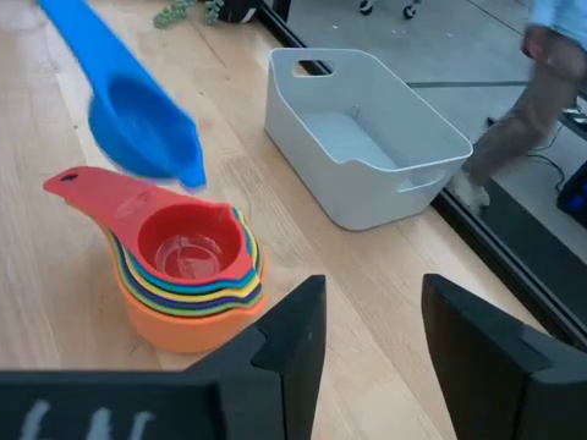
- What's the left-right separation from the fingertips to the blue measuring cup located at [142, 122] (centimetres)?
- That's 10.3 cm to the left.
- How far is the blue measuring cup located at [142, 122] displaced vertically from the end effector's aim, in the end effector frame (centimetres)?
- Should be 3.4 cm up.
- if the hand moves 6 cm straight ahead, does it still fall short of the blue measuring cup located at [142, 122]
Yes or no?
- Yes
